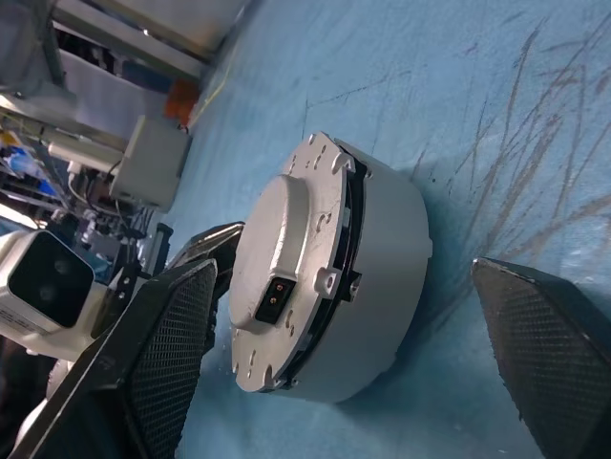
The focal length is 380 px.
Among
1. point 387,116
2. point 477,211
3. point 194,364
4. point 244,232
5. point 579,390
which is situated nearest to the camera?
point 579,390

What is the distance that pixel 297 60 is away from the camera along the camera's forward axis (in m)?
0.32

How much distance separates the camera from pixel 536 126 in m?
0.11

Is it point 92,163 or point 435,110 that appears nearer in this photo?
point 435,110

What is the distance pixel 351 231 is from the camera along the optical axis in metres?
0.10

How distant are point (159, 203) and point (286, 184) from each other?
2.396 ft

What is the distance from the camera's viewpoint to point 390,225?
10.3 cm

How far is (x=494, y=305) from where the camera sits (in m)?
0.09

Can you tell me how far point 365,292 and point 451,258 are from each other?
0.04 metres

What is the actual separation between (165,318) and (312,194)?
0.197ft

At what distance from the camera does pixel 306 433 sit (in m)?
0.15

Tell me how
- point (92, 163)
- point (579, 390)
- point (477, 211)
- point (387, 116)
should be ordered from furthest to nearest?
point (92, 163)
point (387, 116)
point (477, 211)
point (579, 390)

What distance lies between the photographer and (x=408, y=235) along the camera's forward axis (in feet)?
0.34

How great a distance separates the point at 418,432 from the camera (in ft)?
0.35

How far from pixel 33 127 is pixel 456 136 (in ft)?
3.02

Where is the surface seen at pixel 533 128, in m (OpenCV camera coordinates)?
(0.067, -0.029, 0.107)

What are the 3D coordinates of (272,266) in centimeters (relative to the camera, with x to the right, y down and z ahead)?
(-0.8, 1.0, 10.5)

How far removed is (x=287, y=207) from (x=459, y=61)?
9.2 centimetres

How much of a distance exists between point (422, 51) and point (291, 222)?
0.11 meters

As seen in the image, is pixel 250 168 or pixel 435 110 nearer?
pixel 435 110

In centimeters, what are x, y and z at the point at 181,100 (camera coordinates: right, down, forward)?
(-30.5, -33.2, 96.8)

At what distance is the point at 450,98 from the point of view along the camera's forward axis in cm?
14.1

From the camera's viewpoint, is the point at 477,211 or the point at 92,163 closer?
the point at 477,211
